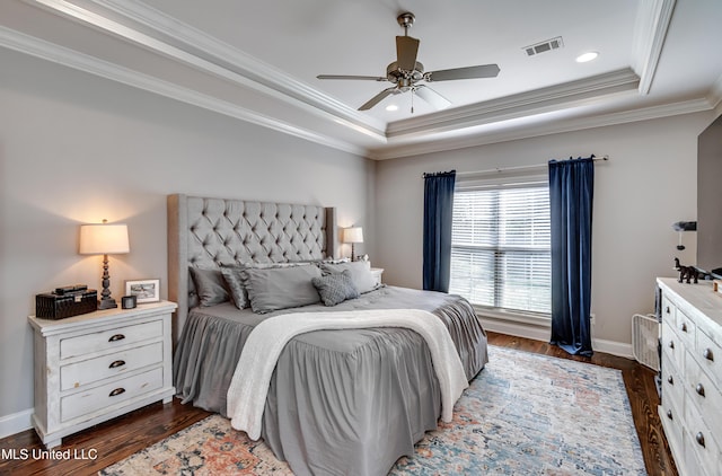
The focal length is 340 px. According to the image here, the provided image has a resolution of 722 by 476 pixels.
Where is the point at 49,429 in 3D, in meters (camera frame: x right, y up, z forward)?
(-1.86, -1.14, 2.05)

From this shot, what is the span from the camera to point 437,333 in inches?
95.1

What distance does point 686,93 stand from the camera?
9.97 feet

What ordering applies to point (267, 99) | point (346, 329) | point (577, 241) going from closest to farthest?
point (346, 329) < point (267, 99) < point (577, 241)

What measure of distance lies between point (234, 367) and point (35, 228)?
5.27ft

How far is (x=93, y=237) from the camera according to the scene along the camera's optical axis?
235 centimetres

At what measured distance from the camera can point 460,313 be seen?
298 centimetres

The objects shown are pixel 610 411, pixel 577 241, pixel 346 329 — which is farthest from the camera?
pixel 577 241

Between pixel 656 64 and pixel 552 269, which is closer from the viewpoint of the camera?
pixel 656 64

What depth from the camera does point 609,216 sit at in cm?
367

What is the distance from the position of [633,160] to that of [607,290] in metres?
1.38

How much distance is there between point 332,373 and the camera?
72.2 inches

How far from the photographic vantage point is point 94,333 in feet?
7.32

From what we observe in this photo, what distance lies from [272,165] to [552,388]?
3.47 m

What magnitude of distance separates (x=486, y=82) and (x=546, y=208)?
173 centimetres

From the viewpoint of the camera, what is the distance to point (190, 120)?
10.2 ft

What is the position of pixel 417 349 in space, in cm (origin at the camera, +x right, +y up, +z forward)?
(37, -72, 224)

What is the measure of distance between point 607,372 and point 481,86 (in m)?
2.95

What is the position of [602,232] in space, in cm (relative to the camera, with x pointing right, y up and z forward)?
(262, 5, 371)

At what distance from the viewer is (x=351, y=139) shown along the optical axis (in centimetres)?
454

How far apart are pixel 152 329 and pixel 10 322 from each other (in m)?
0.79

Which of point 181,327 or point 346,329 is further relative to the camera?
point 181,327

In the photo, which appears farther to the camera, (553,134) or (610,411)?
(553,134)
